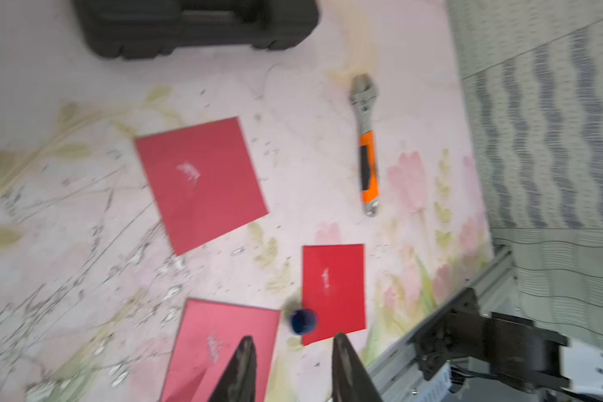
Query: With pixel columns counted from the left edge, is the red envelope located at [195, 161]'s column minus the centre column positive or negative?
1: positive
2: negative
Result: 2
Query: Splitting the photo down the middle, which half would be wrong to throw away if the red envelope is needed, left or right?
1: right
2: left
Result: 2
